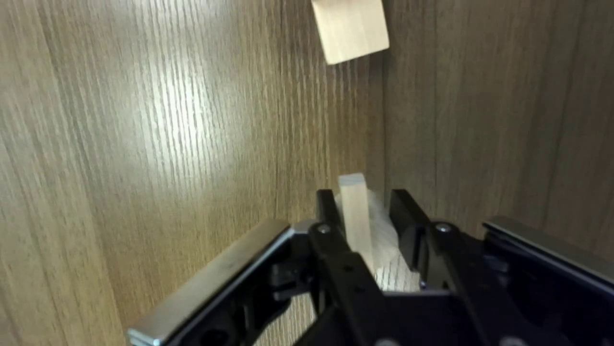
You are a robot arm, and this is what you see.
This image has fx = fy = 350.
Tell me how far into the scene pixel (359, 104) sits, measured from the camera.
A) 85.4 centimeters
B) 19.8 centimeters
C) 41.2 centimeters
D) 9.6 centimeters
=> B
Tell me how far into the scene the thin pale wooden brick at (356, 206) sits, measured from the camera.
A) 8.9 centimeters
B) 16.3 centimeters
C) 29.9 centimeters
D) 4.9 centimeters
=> B
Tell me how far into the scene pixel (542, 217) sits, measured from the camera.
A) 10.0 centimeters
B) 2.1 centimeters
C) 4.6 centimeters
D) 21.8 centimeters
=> D
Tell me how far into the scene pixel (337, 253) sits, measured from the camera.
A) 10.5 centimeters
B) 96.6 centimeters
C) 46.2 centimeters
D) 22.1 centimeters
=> A
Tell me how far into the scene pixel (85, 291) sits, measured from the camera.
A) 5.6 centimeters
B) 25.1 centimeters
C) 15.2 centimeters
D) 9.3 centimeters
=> B
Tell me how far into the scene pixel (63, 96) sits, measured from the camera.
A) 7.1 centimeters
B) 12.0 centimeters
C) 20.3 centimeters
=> C
